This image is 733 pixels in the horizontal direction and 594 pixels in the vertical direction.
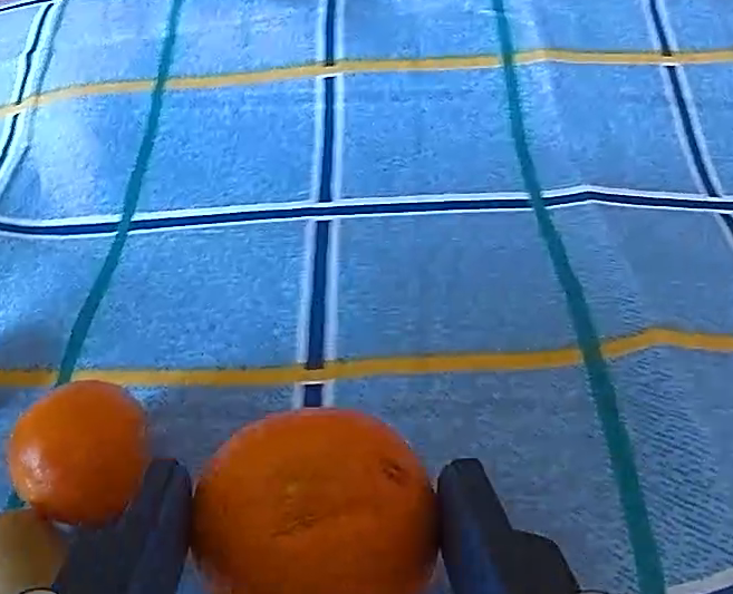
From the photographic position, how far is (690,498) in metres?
0.149

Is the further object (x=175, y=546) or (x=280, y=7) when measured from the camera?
(x=280, y=7)

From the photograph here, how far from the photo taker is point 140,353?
0.203m

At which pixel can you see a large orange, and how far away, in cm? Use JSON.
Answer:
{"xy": [314, 529], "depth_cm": 10.6}

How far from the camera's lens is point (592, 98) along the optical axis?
0.276 m

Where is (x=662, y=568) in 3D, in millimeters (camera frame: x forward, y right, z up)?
(136, 68, -61)

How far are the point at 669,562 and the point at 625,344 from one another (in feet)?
0.229

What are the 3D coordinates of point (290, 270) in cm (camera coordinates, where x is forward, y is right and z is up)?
(22.7, -2.5, 0.9)

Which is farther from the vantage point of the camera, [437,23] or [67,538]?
[437,23]

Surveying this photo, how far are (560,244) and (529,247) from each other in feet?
0.038

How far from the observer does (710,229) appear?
235 mm

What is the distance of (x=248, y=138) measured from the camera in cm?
28.0

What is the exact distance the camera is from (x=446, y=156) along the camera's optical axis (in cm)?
27.0

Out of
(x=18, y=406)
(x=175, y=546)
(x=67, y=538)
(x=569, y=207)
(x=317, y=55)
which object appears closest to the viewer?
(x=175, y=546)

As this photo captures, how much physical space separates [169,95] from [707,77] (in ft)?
0.810

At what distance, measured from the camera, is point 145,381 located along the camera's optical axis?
19.4 cm

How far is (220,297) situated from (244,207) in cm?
4.8

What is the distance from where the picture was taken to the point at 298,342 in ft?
0.661
